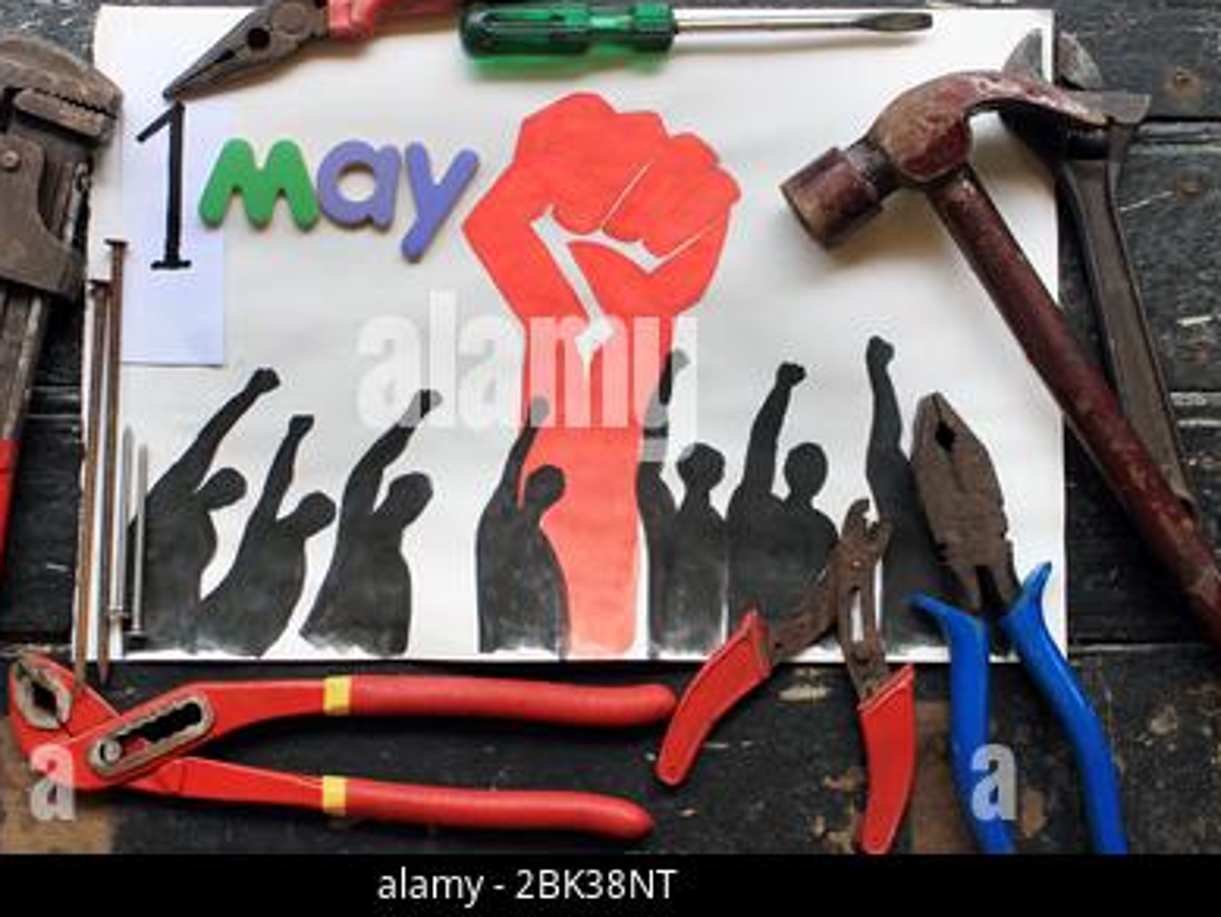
At what distance from the camera does the rusty pipe wrench at pixel (17, 259) appear?
87 cm.
Work out how far the blue handled pliers at pixel (1015, 617) is from the camera's viewpoint.
86 cm.
From the blue handled pliers at pixel (1015, 617), how far is the rusty pipe wrench at pixel (17, 259)?
43 cm.
